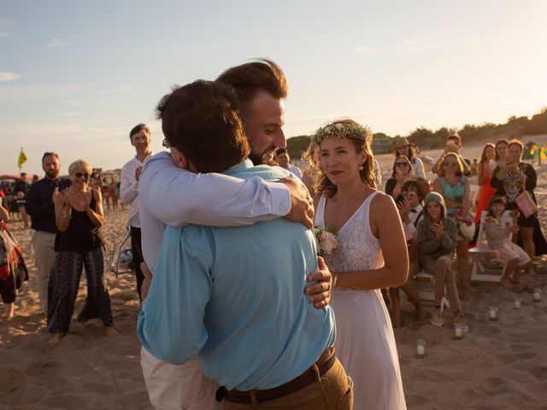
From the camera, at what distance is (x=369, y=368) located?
270cm

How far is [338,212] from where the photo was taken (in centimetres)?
322

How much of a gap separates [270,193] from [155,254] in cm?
52

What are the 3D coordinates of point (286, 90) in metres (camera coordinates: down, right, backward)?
(-0.47, 0.05, -2.07)

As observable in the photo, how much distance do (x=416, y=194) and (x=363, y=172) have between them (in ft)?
13.2

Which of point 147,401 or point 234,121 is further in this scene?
point 147,401

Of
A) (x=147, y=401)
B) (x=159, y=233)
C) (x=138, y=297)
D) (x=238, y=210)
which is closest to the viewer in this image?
(x=238, y=210)

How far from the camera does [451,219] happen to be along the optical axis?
670cm

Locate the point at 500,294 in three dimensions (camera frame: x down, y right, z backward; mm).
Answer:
(1256, 3191, -7070)

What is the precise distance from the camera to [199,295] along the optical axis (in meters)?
1.41

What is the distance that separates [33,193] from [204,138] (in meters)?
5.52

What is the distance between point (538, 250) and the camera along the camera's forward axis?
8.42m

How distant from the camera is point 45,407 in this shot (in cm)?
444

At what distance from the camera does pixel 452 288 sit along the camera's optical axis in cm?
612

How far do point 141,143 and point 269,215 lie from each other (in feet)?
16.5

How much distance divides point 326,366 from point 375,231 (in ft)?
4.52

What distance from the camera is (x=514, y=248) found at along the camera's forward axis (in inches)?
301

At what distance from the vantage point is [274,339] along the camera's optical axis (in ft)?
5.00

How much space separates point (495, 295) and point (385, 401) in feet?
16.7

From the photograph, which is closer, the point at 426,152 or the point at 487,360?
the point at 487,360

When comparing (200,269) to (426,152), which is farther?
(426,152)

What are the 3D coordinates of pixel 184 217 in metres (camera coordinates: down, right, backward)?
(0.03, -0.25, -1.38)

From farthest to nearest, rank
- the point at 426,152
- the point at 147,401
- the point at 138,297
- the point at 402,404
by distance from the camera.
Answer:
the point at 426,152 → the point at 138,297 → the point at 147,401 → the point at 402,404
